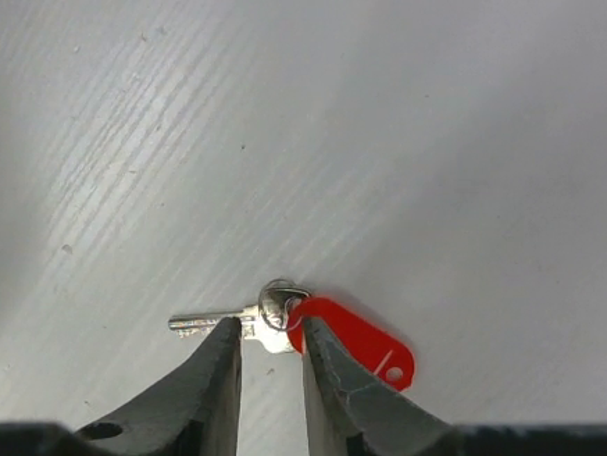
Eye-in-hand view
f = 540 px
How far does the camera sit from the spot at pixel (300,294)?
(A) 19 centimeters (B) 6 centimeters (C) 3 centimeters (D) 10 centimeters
(A)
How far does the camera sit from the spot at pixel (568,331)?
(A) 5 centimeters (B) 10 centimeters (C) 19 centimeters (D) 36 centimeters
(C)
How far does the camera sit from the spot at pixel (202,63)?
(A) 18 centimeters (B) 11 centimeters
(A)
